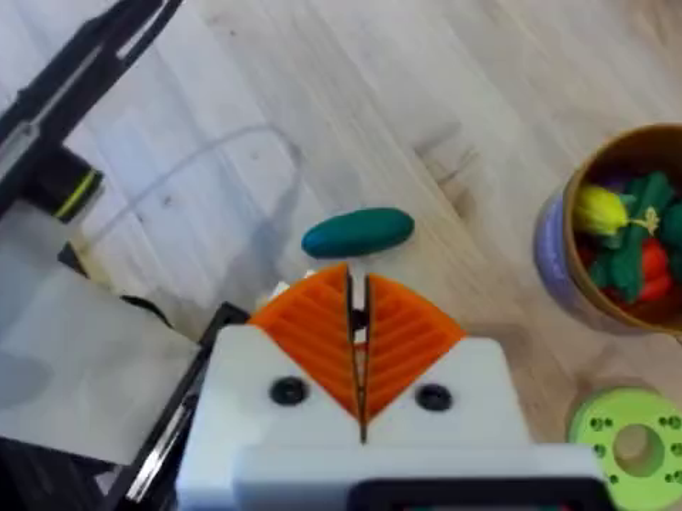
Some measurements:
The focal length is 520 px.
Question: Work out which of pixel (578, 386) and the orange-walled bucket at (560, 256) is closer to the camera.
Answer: Should be the orange-walled bucket at (560, 256).

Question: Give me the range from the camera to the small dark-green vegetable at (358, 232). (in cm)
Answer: I'd say 40.1 centimetres.

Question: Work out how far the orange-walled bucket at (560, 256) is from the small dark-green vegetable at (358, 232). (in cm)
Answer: The distance is about 14.6 centimetres.

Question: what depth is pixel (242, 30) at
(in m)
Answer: The depth is 0.464 metres.

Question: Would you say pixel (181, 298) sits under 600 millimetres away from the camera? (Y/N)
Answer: Y

